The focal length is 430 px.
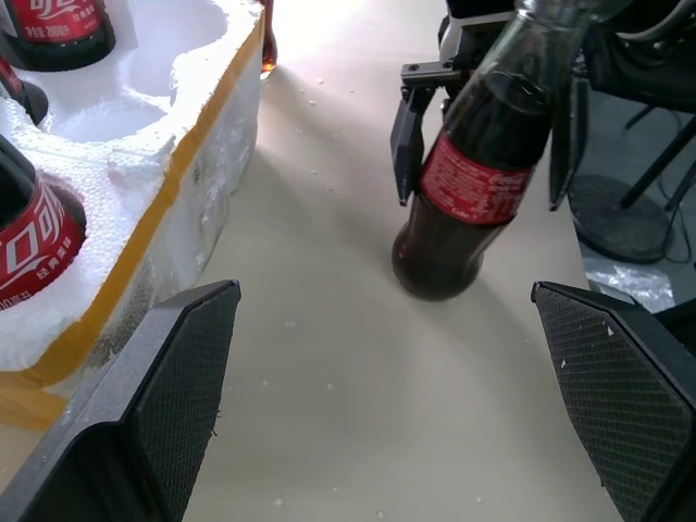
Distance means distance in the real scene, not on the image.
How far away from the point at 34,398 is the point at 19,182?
76 mm

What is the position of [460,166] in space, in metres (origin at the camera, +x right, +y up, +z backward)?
(0.051, 0.043, -0.194)

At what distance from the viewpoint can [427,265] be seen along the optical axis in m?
0.244

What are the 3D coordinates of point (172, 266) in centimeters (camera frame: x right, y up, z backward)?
(-8.2, -0.2, -19.9)

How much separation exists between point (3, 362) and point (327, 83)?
12.73 inches

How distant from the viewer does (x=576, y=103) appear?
0.181m

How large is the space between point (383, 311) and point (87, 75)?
206 mm

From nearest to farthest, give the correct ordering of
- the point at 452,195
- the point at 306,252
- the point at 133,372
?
the point at 133,372 < the point at 452,195 < the point at 306,252

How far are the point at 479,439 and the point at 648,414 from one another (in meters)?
0.161

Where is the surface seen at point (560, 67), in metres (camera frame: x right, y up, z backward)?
(0.083, 0.076, -0.166)

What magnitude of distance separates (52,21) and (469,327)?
28.1 cm

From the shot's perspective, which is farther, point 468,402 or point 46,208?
point 468,402

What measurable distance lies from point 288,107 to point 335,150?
0.061 metres

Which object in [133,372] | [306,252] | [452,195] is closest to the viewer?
[133,372]

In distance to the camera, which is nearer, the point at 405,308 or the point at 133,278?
the point at 133,278

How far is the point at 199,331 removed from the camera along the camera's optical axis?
0.256 ft

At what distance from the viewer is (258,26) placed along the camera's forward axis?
0.767 feet

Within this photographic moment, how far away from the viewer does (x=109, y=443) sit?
2.22 inches

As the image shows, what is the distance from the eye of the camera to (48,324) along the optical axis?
121mm

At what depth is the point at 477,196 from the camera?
19.7 centimetres

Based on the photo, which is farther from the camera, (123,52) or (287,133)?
(287,133)

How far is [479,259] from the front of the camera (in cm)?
25.4

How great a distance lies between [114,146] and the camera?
0.159 metres
